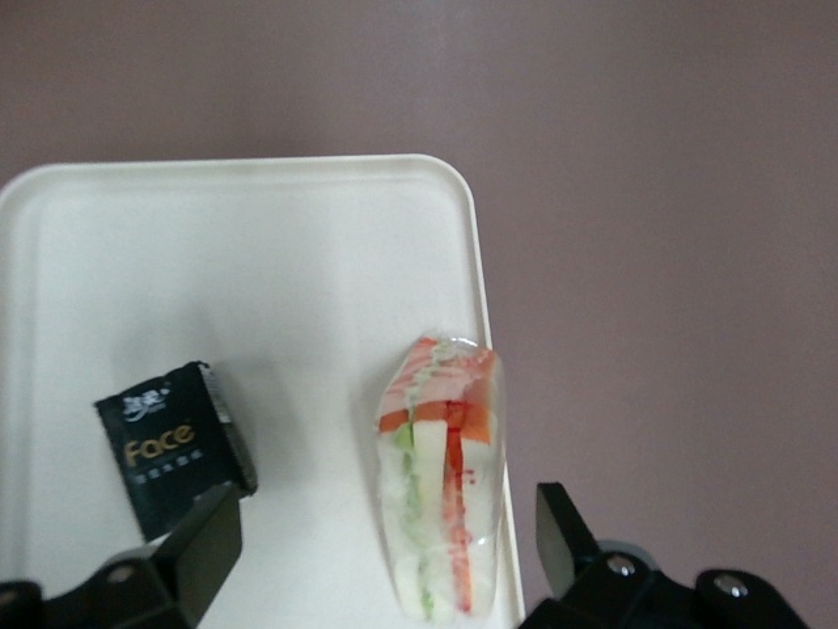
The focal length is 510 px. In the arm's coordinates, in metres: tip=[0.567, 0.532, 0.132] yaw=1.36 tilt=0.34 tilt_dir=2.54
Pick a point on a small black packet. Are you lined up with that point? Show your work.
Small black packet: at (177, 446)
Where the gripper would land: (383, 466)
Offset right in the picture ≈ -0.098 m
Offset up in the picture ≈ 0.010 m
Picture right, in the arm's axes = (cos(yaw), sin(yaw)) = (cos(1.36), sin(1.36)) = (0.209, 0.978)
Picture up, in the arm's axes = (-sin(yaw), cos(yaw)) = (-0.978, 0.209)
Move = offset right · picture right + offset up · picture up = -0.098 · (0.209, 0.978) + 0.010 · (-0.978, 0.209) = (-0.030, -0.094) m
New position = tip + move = (0.567, 0.532) + (-0.030, -0.094) = (0.537, 0.438) m
Length of the move = √((-0.030)² + (-0.094)²) = 0.099 m
Lined up (within 0.02 m)? 0.099 ≥ 0.02, so no
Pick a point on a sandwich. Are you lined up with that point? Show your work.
Sandwich: at (440, 478)
Where the gripper would land: (383, 466)
Offset right in the picture ≈ 0.023 m
Offset up in the picture ≈ -0.004 m
Picture right, in the arm's axes = (cos(yaw), sin(yaw)) = (cos(1.36), sin(1.36)) = (0.209, 0.978)
Picture up, in the arm's axes = (-sin(yaw), cos(yaw)) = (-0.978, 0.209)
Move = offset right · picture right + offset up · picture up = 0.023 · (0.209, 0.978) + (-0.004) · (-0.978, 0.209) = (0.009, 0.022) m
New position = tip + move = (0.567, 0.532) + (0.009, 0.022) = (0.576, 0.554) m
Length of the move = √(0.009² + 0.022²) = 0.024 m
Lined up (within 0.02 m)? 0.024 ≥ 0.02, so no
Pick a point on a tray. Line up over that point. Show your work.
Tray: at (262, 288)
Where the gripper would land: (383, 466)
Offset right in the picture ≈ -0.067 m
Offset up in the picture ≈ 0.096 m
Picture right, in the arm's axes = (cos(yaw), sin(yaw)) = (cos(1.36), sin(1.36)) = (0.209, 0.978)
Picture up, in the arm's axes = (-sin(yaw), cos(yaw)) = (-0.978, 0.209)
Move = offset right · picture right + offset up · picture up = -0.067 · (0.209, 0.978) + 0.096 · (-0.978, 0.209) = (-0.108, -0.045) m
New position = tip + move = (0.567, 0.532) + (-0.108, -0.045) = (0.459, 0.487) m
Length of the move = √((-0.108)² + (-0.045)²) = 0.117 m
Already lined up (within 0.02 m)? 0.117 ≥ 0.02, so no
